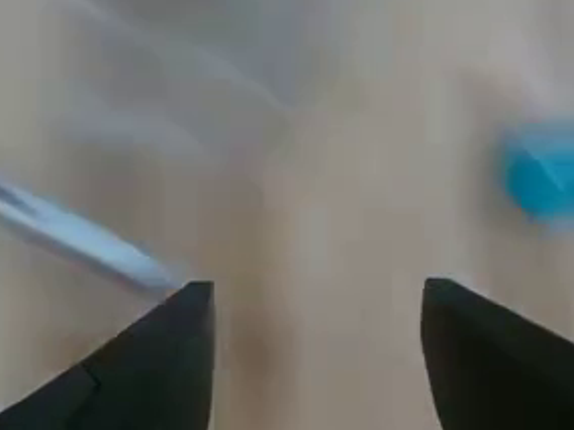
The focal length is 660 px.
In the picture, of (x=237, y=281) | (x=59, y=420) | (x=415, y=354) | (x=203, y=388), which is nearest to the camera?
(x=59, y=420)

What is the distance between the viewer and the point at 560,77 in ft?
1.051

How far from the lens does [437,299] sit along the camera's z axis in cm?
10.2

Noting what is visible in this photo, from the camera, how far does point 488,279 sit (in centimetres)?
27.5

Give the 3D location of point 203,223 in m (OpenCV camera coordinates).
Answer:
(-0.030, 0.003, 0.230)

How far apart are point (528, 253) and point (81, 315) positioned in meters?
0.188

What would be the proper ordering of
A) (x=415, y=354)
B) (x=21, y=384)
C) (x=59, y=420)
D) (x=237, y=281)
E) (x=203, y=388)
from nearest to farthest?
(x=59, y=420)
(x=203, y=388)
(x=21, y=384)
(x=237, y=281)
(x=415, y=354)

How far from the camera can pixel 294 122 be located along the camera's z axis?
254 mm

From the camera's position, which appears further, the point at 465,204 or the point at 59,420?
the point at 465,204

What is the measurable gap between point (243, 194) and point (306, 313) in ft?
0.160

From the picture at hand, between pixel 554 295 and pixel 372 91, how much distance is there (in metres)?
0.119

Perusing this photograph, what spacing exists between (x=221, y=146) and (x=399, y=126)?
80mm

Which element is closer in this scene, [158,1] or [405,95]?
[158,1]

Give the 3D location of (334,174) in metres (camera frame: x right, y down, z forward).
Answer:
(0.018, -0.016, 0.256)

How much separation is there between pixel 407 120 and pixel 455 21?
0.061 metres

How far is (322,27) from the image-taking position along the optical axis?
0.883ft

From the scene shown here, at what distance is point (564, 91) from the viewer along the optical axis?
0.319 meters

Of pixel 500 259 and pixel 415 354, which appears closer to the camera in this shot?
pixel 415 354

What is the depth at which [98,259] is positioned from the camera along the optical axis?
0.689 feet

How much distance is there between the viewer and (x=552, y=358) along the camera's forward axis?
0.253ft

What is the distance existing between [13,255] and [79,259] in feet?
0.067

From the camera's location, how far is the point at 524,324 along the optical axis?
0.291 feet

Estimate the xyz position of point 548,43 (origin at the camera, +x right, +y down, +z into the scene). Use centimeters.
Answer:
(12.9, -8.5, 32.2)
